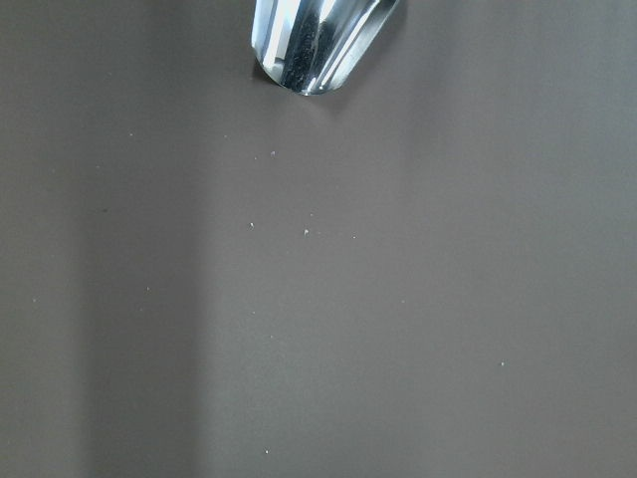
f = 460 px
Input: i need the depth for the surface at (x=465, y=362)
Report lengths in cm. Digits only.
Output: 36.6
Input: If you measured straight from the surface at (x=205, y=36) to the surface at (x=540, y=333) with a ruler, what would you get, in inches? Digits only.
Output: 13.3
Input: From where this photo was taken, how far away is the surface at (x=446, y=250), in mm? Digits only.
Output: 353
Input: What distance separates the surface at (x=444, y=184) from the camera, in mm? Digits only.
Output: 346
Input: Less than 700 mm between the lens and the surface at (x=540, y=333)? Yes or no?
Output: yes
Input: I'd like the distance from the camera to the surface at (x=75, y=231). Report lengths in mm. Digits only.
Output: 334
